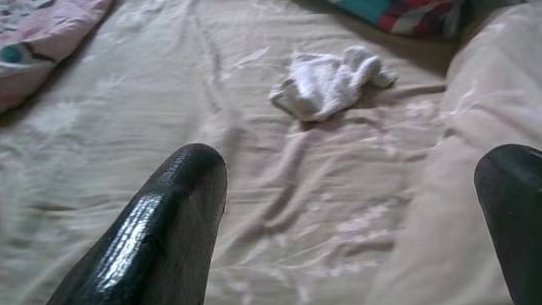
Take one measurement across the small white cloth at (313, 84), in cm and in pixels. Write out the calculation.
Real size ≈ 17.5 cm
Endpoints: (275, 105), (374, 54)
Size in the image = sqrt((374 - 275)^2 + (105 - 54)^2) = 111 px
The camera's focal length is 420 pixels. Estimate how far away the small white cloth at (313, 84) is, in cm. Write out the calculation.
Depth = focal length * real size / size in the image = 420 * 17.5 / 111 = 66.2 cm
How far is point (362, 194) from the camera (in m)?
0.502
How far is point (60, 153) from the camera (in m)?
0.560
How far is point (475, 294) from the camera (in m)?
0.288
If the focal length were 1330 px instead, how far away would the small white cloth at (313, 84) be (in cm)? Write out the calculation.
Depth = focal length * real size / size in the image = 1330 * 17.5 / 111 = 209.7 cm
